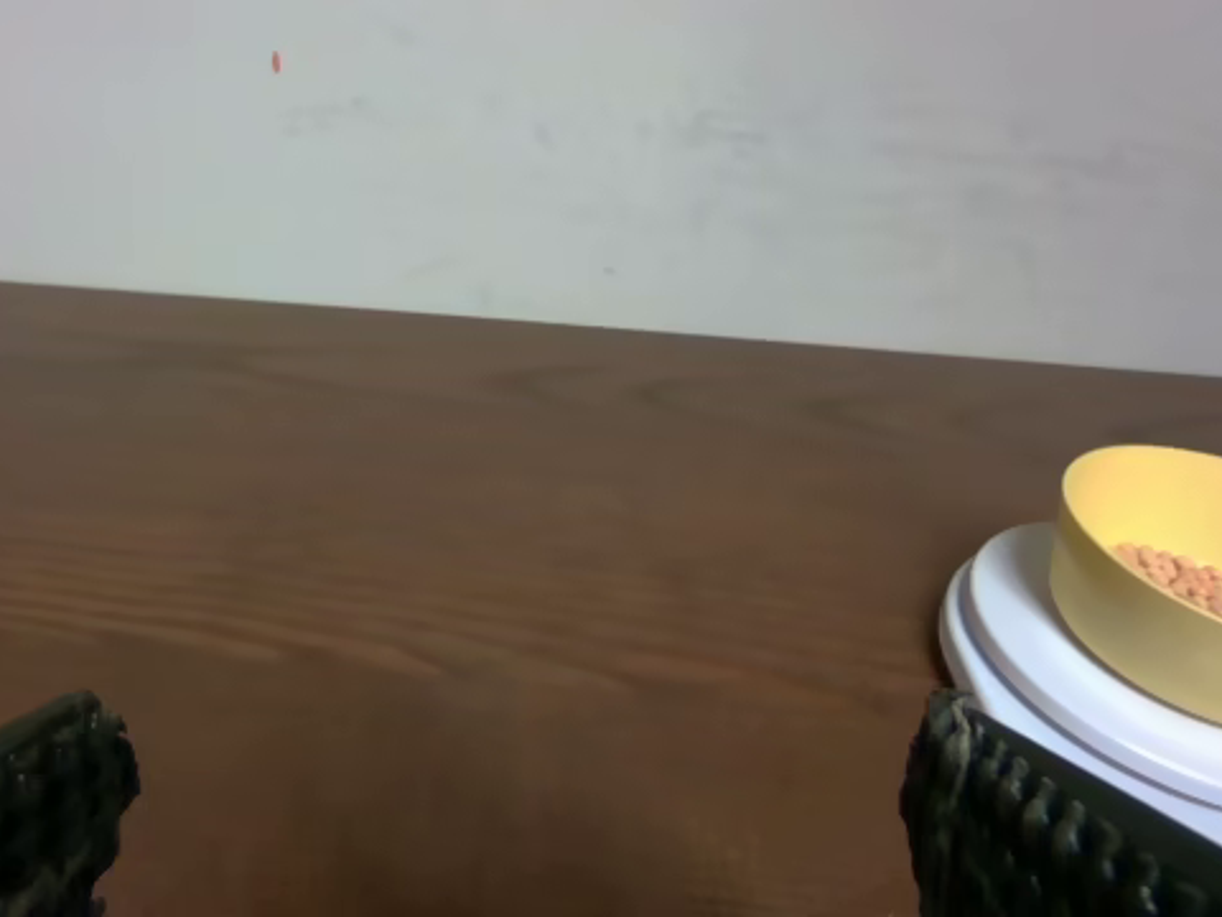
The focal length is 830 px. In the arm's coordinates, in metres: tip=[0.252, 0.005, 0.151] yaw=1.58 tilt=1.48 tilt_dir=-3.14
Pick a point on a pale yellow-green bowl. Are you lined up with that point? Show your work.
Pale yellow-green bowl: pixel (1179, 500)
Spot straight below the gripper: below the picture
Error right in the picture ≈ 0.266 m
Error up in the picture ≈ 0.208 m
Picture right, in the arm's axes = (cos(yaw), sin(yaw)) = (cos(1.58), sin(1.58)) = (-0.009, 1.000)
Picture up, in the arm's axes = (-sin(yaw), cos(yaw)) = (-1.000, -0.009)
Move = error right · picture right + error up · picture up = 0.266 · (-0.009, 1.000) + 0.208 · (-1.000, -0.009) = (-0.210, 0.264) m
Goal = tip + move = (0.252, 0.005) + (-0.210, 0.264) = (0.042, 0.269) m
Length of the move = √((-0.210)² + 0.264²) = 0.337 m
Lined up (within 0.02 m)? 0.337 ≥ 0.02, so no
